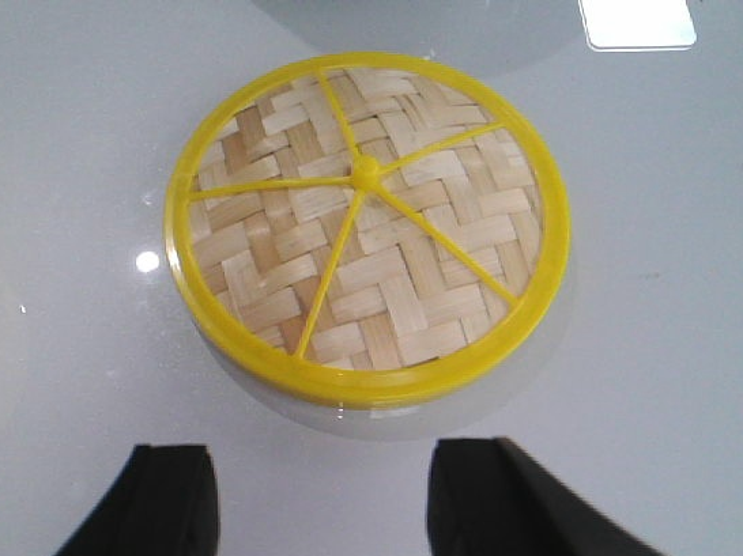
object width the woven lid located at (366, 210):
216 mm.
